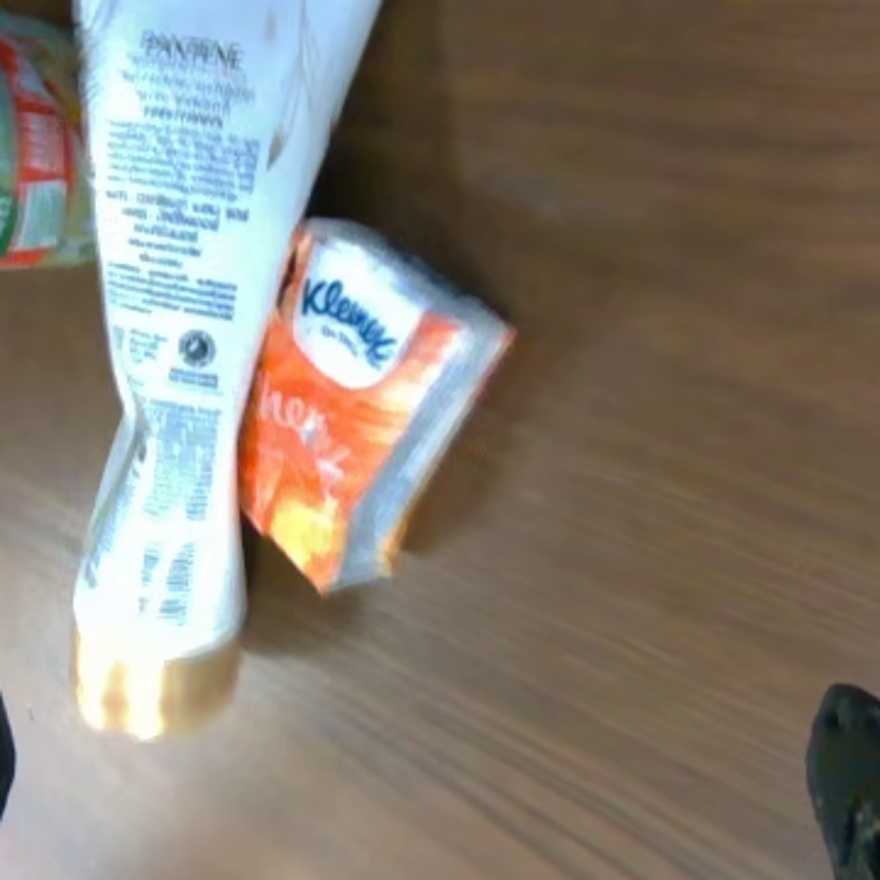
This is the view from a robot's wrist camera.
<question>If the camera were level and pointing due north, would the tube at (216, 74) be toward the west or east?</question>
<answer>west</answer>
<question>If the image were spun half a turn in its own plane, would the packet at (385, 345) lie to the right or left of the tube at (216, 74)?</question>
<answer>left</answer>
